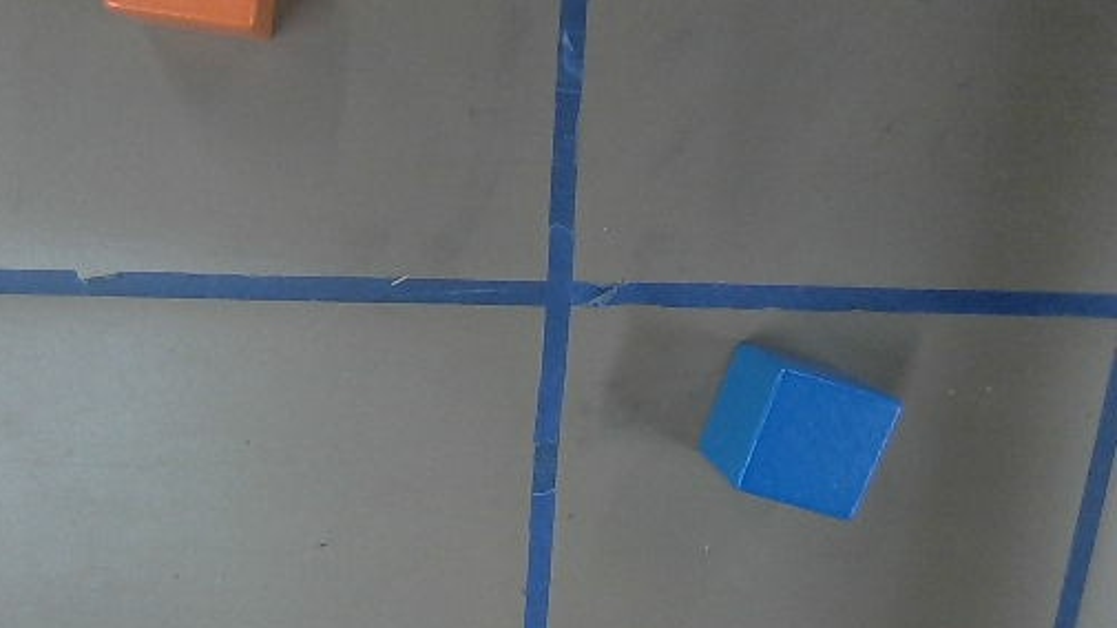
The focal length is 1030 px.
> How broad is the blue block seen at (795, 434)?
Looks like 2.5in.
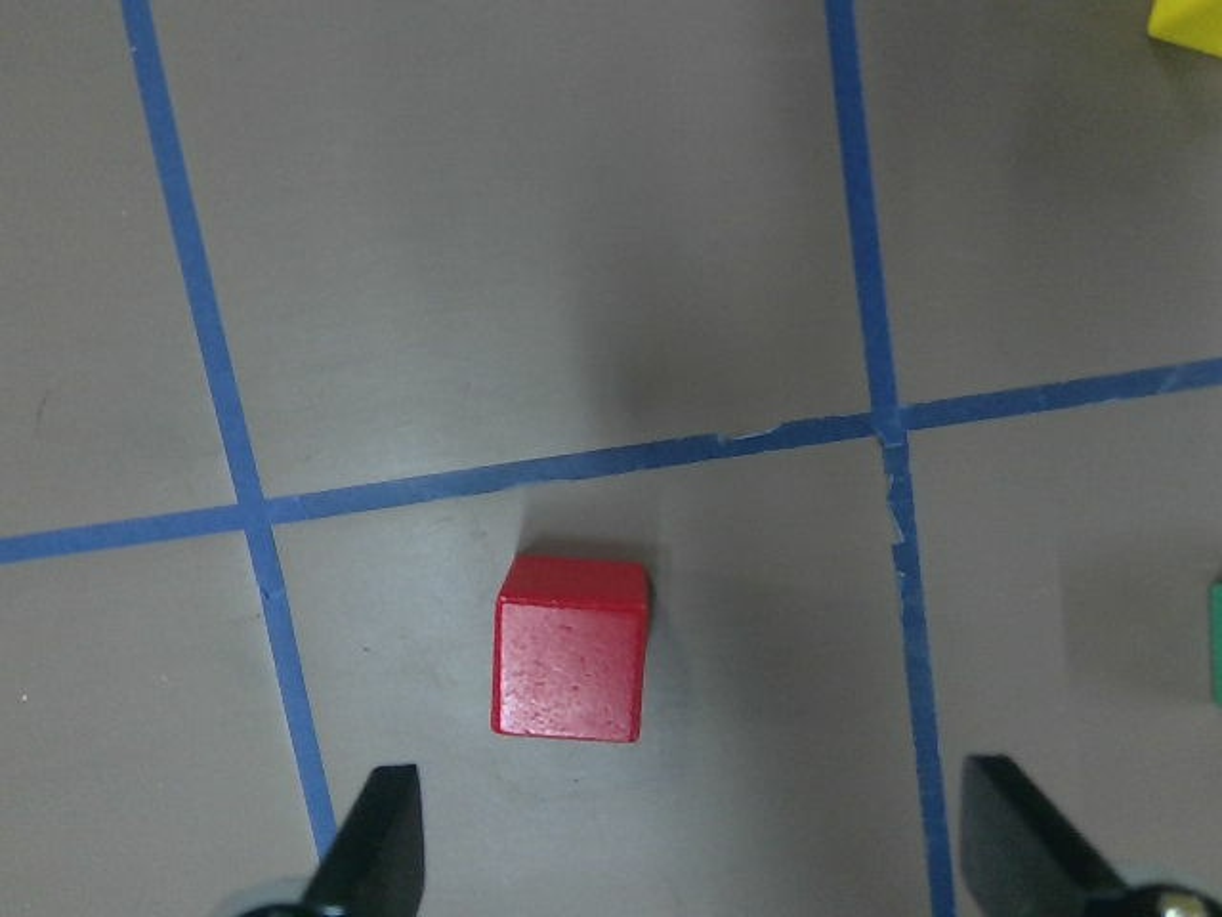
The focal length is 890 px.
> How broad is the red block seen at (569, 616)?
Looks like 1.9in.
